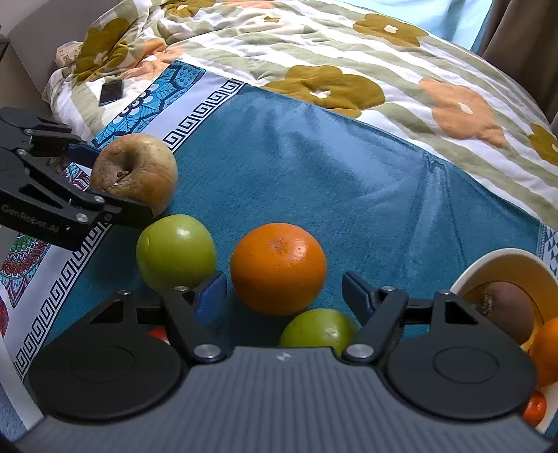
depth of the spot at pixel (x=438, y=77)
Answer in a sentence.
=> Measured from the camera, the spot at pixel (x=438, y=77) is 606 mm away.
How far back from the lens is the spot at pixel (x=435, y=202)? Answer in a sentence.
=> Along the camera's viewing axis, the spot at pixel (x=435, y=202) is 206 mm out.
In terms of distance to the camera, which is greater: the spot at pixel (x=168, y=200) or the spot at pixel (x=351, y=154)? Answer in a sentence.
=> Comparing the spot at pixel (x=351, y=154) and the spot at pixel (x=168, y=200), the more distant object is the spot at pixel (x=351, y=154).
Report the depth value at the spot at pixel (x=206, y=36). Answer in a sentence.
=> The spot at pixel (x=206, y=36) sits 761 mm from the camera.
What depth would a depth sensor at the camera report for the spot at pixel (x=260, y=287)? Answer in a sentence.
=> The spot at pixel (x=260, y=287) sits 139 mm from the camera.
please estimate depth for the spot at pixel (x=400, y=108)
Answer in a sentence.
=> In this image, the depth of the spot at pixel (x=400, y=108) is roughly 537 mm.
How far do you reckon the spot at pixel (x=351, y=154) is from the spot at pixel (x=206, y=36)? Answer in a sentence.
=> In the real scene, the spot at pixel (x=351, y=154) and the spot at pixel (x=206, y=36) are separated by 864 mm, point to point.
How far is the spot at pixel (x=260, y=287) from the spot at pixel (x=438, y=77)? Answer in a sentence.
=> The distance separating the spot at pixel (x=260, y=287) and the spot at pixel (x=438, y=77) is roughly 816 mm.
